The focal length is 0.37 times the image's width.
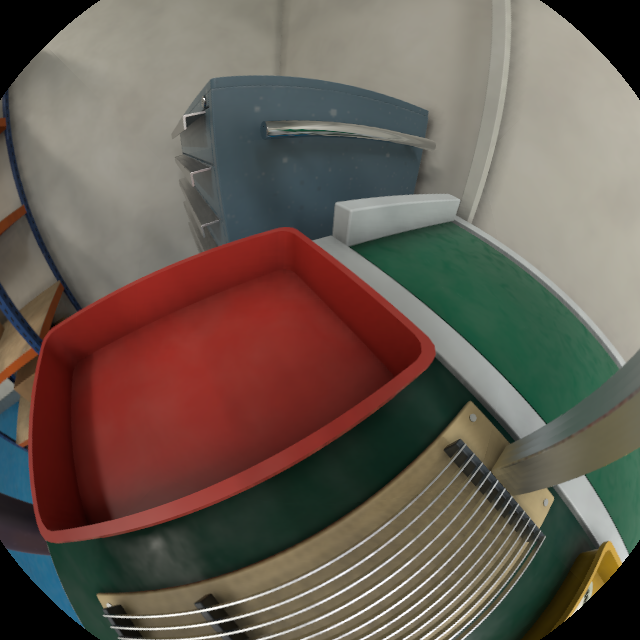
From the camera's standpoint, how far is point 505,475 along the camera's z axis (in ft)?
0.28

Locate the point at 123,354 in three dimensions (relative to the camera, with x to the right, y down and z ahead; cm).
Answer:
(-16.6, 2.9, 14.7)

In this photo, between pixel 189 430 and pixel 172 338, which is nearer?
pixel 189 430

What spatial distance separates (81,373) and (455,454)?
28.6cm

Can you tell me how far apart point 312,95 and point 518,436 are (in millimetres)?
459

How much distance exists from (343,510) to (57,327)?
0.833 ft

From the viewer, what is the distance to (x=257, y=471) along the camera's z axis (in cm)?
7.3

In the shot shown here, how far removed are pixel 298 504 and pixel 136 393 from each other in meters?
0.13

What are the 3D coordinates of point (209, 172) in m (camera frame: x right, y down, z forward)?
(-0.179, -0.239, 0.297)

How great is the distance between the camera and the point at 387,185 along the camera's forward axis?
0.44 metres

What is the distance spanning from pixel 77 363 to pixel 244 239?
204 mm

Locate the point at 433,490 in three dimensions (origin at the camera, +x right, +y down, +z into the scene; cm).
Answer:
(6.3, 9.5, 9.6)

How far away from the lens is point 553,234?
0.878ft

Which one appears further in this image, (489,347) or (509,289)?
(509,289)

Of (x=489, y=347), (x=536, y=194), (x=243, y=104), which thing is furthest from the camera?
(x=536, y=194)

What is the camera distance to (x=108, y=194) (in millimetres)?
597

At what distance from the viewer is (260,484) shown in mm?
103

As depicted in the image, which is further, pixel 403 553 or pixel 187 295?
pixel 187 295

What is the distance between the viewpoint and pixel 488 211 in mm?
376

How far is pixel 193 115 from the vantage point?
0.20 m

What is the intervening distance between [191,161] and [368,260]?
44.9 cm

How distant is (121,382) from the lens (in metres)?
0.13

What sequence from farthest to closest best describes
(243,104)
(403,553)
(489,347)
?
1. (243,104)
2. (489,347)
3. (403,553)
